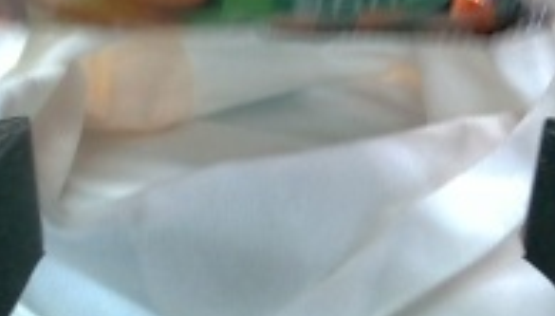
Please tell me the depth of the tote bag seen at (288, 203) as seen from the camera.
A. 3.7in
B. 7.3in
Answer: B. 7.3in
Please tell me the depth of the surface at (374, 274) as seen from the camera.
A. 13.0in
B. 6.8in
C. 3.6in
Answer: B. 6.8in
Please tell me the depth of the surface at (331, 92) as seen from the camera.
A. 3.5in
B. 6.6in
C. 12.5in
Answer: C. 12.5in
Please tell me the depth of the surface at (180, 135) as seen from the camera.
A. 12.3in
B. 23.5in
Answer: A. 12.3in
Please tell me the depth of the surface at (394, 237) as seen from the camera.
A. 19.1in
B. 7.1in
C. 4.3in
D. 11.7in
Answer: B. 7.1in
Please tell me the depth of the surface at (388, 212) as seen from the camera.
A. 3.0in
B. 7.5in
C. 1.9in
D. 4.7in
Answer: B. 7.5in
